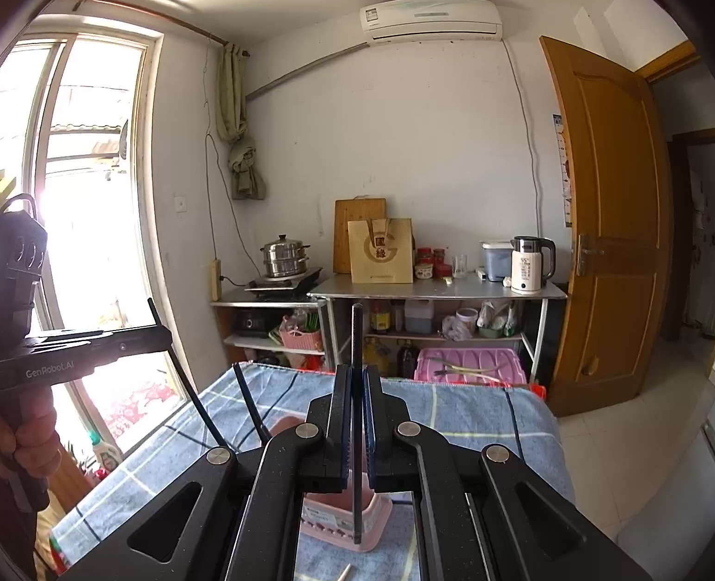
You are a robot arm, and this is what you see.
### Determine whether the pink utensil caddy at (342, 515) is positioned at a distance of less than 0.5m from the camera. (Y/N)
Y

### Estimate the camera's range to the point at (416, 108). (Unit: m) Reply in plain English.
The distance between the lens and the point at (416, 108) is 1.37m.

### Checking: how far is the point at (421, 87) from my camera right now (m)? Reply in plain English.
The distance from the camera to the point at (421, 87) is 1.32m.

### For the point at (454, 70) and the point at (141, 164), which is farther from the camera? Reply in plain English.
Given the point at (454, 70) and the point at (141, 164), the farther one from the lens is the point at (454, 70).

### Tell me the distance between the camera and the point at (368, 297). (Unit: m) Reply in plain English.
In this image, the depth of the point at (368, 297) is roughly 1.26m.

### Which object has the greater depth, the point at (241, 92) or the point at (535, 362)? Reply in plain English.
Between the point at (241, 92) and the point at (535, 362), the object deeper in the scene is the point at (241, 92).

